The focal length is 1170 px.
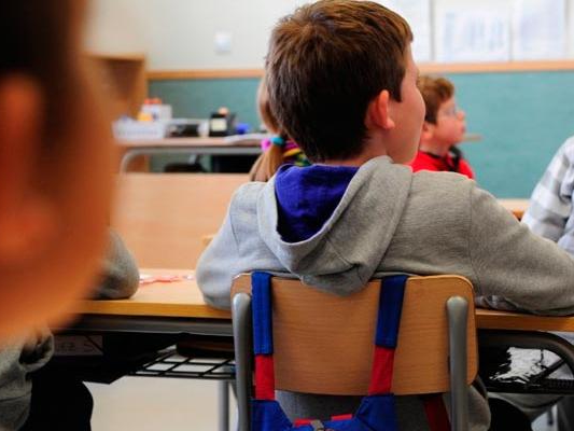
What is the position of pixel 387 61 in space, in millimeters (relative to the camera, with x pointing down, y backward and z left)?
(-247, -1887, -161)

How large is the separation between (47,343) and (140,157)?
487 cm

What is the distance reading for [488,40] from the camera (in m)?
6.65

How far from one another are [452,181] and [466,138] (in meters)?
4.19

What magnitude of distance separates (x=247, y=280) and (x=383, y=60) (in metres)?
0.42

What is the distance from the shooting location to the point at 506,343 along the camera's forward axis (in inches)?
71.5

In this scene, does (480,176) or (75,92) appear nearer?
(75,92)

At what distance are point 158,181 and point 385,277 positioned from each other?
7.97 ft

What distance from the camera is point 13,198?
326 millimetres

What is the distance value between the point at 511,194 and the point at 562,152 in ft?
13.1

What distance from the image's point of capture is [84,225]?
1.15 feet

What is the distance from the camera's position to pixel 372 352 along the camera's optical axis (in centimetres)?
168

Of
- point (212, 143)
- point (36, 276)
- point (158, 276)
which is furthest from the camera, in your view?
point (212, 143)

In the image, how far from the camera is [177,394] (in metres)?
4.18

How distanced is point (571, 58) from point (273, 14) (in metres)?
1.77

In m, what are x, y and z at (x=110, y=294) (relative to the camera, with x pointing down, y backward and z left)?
(0.14, -2.10, 0.32)

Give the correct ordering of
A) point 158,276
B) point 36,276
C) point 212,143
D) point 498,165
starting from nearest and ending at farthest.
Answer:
point 36,276, point 158,276, point 212,143, point 498,165

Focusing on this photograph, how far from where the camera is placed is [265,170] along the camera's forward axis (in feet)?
9.31

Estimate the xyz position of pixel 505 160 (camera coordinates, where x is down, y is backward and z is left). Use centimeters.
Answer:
(-32, -677, -126)

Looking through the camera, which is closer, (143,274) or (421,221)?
(421,221)

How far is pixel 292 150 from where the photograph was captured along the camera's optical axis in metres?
2.83

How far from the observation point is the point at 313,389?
5.70ft
